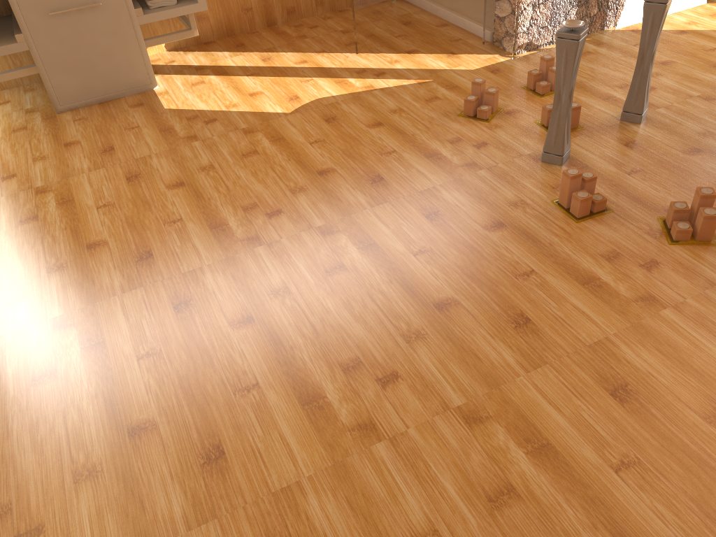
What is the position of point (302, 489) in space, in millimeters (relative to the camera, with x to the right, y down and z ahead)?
(-117, 464, 1301)

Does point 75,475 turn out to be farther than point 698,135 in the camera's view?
No

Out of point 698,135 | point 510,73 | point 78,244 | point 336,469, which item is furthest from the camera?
point 510,73

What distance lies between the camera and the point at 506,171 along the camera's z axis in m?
2.19

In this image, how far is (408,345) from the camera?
159 centimetres

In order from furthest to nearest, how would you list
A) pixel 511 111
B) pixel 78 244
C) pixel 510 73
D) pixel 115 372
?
pixel 510 73
pixel 511 111
pixel 78 244
pixel 115 372

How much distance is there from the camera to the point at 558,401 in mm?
1416

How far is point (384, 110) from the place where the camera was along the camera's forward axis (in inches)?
104

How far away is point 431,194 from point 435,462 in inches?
40.8

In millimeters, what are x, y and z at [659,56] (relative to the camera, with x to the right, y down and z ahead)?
(1375, -967, 2825)

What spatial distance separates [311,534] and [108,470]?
0.49 metres

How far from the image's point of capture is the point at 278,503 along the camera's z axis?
1.28m

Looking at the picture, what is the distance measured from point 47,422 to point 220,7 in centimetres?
266

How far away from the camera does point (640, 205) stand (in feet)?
6.45

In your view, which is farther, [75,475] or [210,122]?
[210,122]

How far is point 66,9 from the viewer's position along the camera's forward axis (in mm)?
2690

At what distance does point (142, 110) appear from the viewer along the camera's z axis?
2858 millimetres

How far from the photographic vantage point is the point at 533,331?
159 cm

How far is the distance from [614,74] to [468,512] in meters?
2.19

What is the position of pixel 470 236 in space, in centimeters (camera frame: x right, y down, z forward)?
(35, -10, 192)

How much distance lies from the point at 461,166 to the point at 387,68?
0.99 m

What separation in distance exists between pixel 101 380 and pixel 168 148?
1.24 meters

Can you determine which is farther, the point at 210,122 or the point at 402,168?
the point at 210,122
